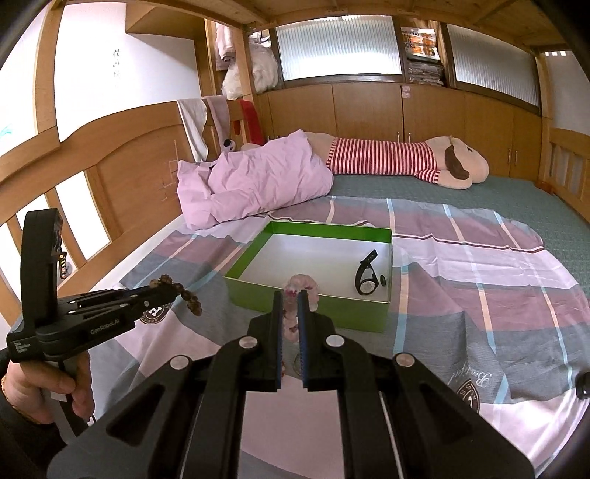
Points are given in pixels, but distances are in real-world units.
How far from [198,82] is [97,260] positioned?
8.638 feet

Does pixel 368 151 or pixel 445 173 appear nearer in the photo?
pixel 445 173

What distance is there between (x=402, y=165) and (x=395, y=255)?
0.640 m

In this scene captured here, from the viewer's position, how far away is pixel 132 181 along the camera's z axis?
1.843ft

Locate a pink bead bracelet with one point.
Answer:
[300,283]

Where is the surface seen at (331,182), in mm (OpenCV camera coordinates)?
(140, -205, 785)

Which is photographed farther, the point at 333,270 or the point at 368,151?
the point at 368,151

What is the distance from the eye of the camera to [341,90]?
101.6cm

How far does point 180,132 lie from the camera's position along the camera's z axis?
71.5 cm

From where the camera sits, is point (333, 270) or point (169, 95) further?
point (169, 95)

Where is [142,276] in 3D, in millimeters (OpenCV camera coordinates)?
(-410, 99, 520)

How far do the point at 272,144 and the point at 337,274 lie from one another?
0.609 metres

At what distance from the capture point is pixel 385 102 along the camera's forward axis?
3.211 ft

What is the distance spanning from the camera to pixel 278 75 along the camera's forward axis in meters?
1.103

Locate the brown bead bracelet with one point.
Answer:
(190, 294)

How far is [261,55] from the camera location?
1001 millimetres

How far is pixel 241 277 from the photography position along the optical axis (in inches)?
16.85

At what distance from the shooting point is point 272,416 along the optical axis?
0.739ft

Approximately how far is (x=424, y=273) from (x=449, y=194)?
563 millimetres
